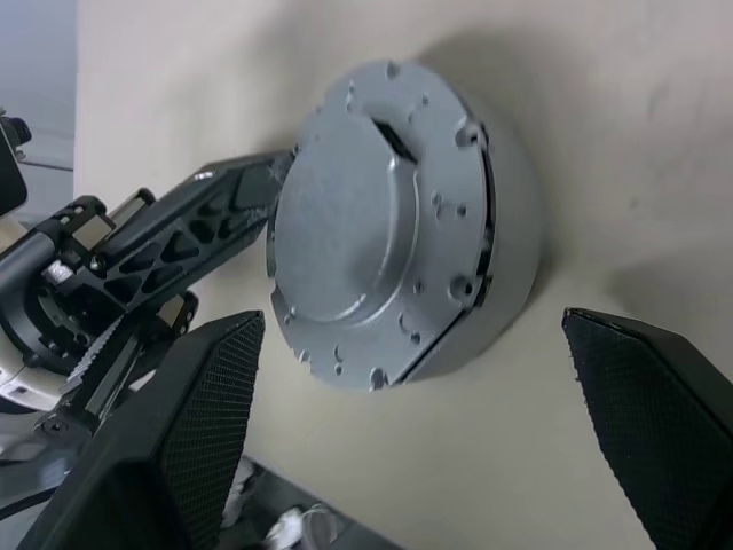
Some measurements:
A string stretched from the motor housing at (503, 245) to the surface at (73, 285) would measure 5.5 inches.
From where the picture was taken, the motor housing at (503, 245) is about 4.1 inches away.
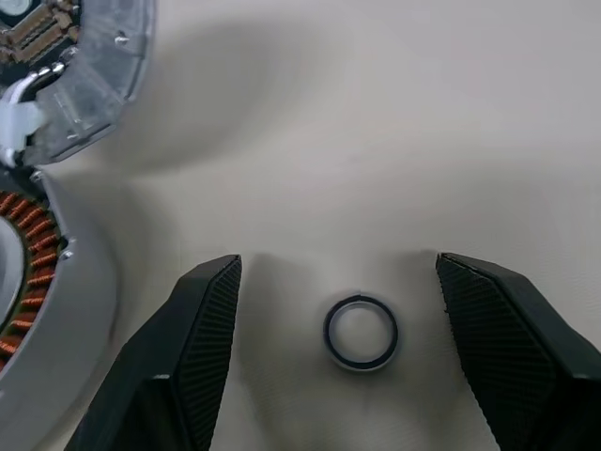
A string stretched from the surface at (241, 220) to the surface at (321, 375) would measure 2.2 inches.
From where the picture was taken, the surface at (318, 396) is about 3.7 inches away.
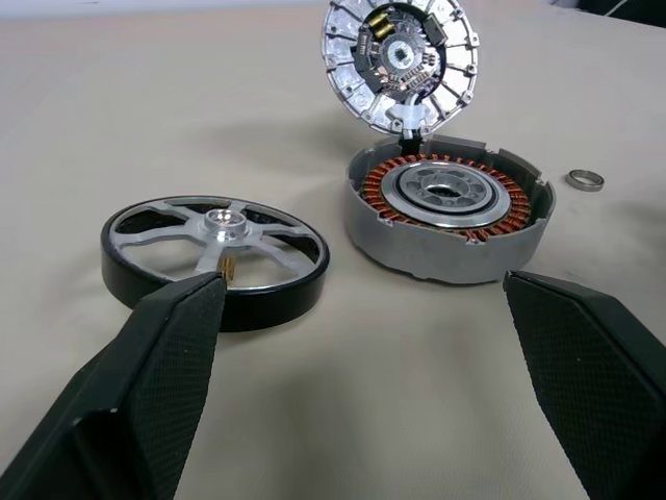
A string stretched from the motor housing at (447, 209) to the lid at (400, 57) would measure 3.9 inches.
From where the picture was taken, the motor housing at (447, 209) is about 7.0 inches away.
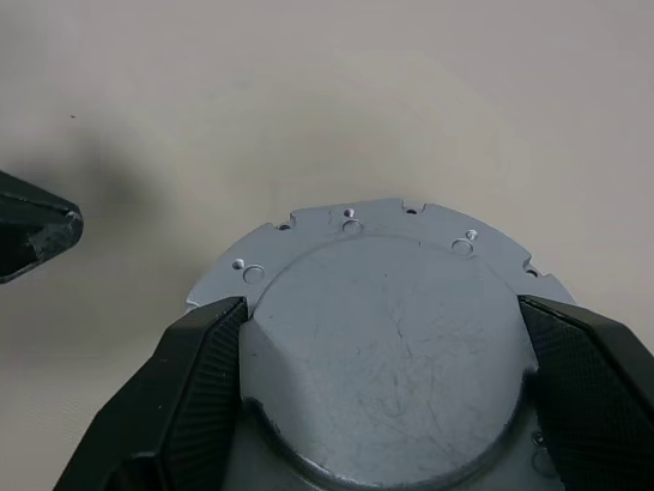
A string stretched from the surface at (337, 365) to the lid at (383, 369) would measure 0.3 inches.
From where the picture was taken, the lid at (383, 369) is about 3.4 inches away.
